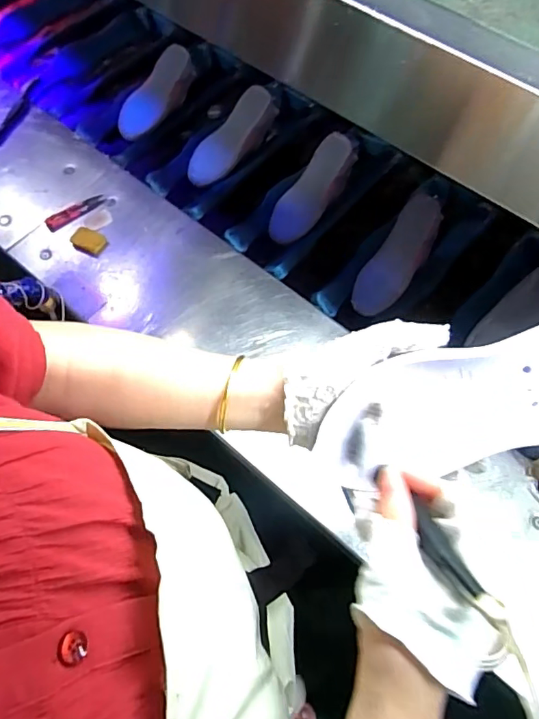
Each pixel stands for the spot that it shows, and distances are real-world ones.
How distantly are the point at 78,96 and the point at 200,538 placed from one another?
116.7 centimetres

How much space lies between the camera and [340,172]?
2.857ft

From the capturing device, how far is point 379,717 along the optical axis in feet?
0.793

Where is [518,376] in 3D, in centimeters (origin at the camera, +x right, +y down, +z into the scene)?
(16.5, 1.2, 34.0)

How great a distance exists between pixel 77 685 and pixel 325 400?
0.217 metres

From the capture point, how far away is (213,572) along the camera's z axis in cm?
29.7

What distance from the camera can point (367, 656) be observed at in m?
0.252

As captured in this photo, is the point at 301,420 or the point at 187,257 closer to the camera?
the point at 301,420

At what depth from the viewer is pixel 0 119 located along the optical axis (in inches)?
37.83

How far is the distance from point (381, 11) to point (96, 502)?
38.1cm

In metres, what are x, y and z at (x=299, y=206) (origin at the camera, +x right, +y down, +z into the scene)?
(0.051, -0.260, 0.870)

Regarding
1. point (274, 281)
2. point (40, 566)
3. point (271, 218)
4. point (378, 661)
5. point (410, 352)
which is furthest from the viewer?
point (271, 218)

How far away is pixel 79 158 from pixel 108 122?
0.520 feet

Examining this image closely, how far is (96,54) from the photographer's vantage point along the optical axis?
3.871 ft

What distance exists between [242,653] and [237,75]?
3.689 feet

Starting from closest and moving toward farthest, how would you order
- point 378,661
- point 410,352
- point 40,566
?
point 40,566, point 378,661, point 410,352

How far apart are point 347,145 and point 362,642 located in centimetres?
78.9

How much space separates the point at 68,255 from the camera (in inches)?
32.37

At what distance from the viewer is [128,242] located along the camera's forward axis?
826mm

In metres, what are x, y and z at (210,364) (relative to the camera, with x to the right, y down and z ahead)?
(-0.044, 0.004, 0.383)

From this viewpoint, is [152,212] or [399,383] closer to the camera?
[399,383]

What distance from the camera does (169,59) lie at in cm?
99.6
